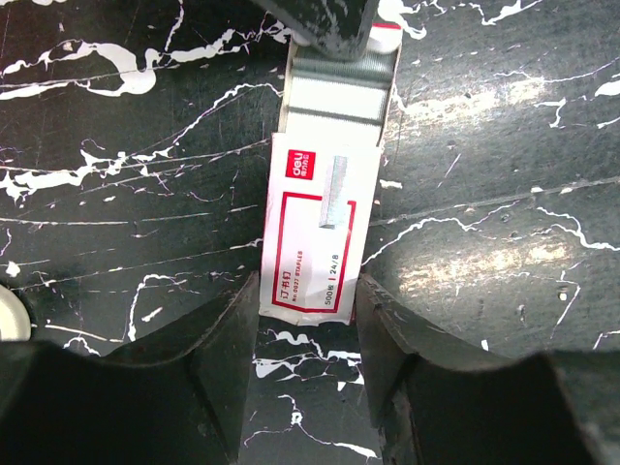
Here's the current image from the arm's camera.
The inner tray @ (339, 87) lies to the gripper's right.
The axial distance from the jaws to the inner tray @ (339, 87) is 0.049 meters.
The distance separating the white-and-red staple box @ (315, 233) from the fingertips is 0.023 meters.
